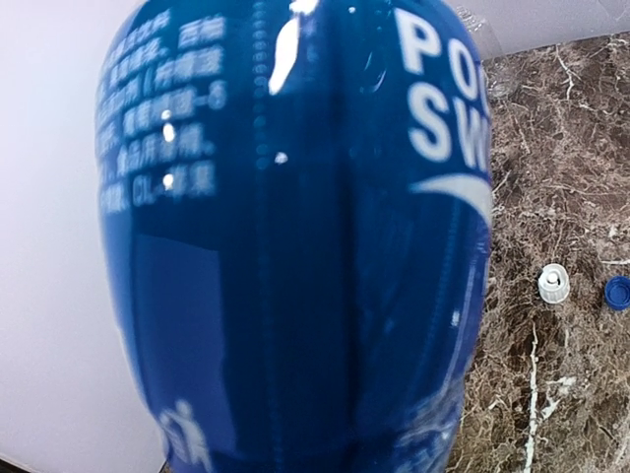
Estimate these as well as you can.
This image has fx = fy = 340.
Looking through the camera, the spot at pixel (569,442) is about 18.2 cm away.
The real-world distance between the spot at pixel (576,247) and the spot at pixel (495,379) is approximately 16.1 cm.
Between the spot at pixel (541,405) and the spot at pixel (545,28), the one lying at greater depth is the spot at pixel (545,28).
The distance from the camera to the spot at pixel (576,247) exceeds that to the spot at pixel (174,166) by 22.3 cm.
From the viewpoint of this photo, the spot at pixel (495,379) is 26.5 cm away.
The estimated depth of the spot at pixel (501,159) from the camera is 41.8 cm.
